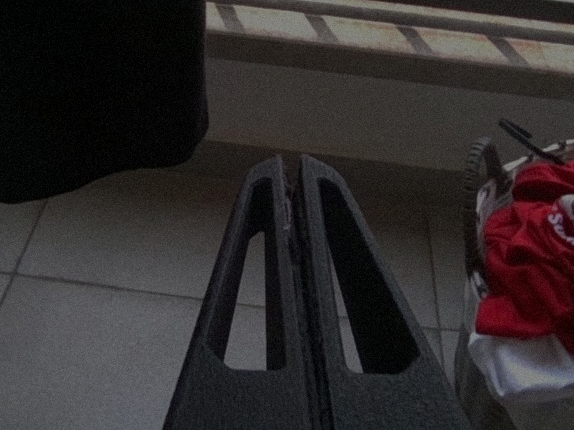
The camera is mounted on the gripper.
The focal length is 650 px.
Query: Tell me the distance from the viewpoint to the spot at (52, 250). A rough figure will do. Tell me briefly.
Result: Somewhere near 91 cm.
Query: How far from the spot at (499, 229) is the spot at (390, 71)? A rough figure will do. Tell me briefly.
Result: It comes to 36 cm.
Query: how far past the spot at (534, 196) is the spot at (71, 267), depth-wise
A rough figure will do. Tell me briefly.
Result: The spot at (71, 267) sits 31 cm further back.
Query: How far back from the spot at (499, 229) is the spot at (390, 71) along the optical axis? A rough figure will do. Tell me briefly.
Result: That's about 29 cm.
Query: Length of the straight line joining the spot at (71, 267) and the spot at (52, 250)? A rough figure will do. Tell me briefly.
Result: approx 4 cm
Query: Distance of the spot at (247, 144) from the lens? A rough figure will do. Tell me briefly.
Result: Close to 100 cm.
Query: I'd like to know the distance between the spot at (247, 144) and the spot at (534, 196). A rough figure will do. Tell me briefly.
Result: It comes to 50 cm.
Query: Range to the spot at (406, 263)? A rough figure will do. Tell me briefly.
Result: Its depth is about 99 cm.
